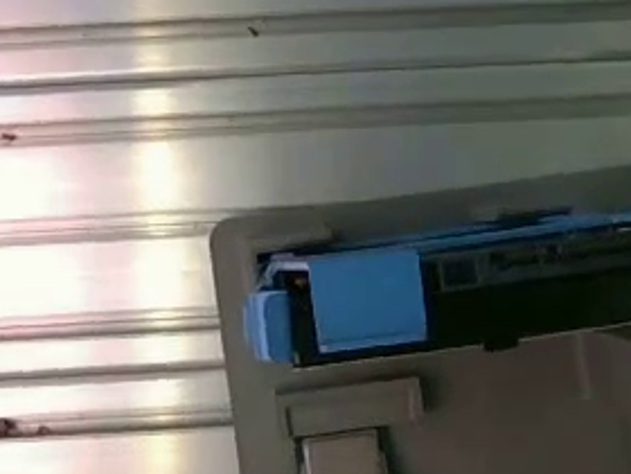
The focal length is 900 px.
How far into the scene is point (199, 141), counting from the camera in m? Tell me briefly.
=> The depth is 0.367 m.
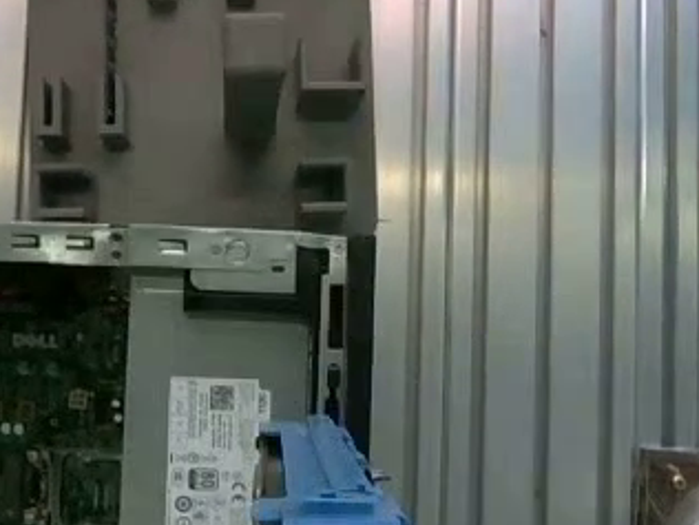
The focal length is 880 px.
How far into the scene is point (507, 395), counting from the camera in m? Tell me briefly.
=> The depth is 0.540 m.
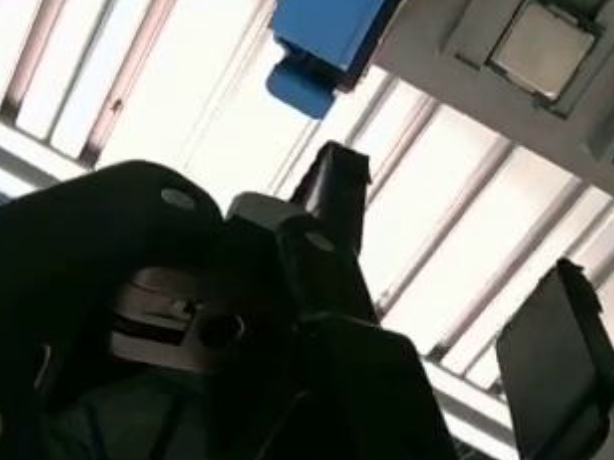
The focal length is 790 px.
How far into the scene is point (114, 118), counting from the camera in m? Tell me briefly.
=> The depth is 0.383 m.
